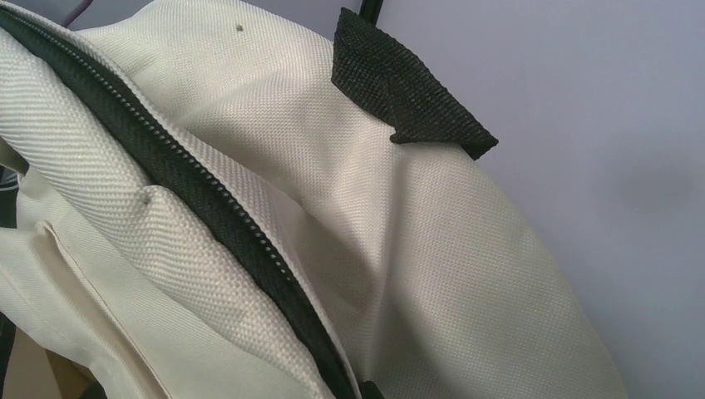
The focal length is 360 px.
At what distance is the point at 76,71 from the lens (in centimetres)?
9.2

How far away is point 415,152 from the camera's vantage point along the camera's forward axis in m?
0.12

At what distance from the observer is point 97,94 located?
9.1 cm

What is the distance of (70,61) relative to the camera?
9.3 cm

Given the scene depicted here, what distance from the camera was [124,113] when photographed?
0.299 feet

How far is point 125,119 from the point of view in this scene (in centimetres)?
9.1

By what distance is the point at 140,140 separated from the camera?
0.298 ft

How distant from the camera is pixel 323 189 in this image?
12.3cm

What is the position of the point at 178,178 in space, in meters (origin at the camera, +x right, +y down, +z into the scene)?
(-0.043, -0.006, 0.090)

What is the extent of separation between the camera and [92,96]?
92 millimetres

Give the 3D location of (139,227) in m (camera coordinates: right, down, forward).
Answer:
(-0.052, 0.007, 0.088)
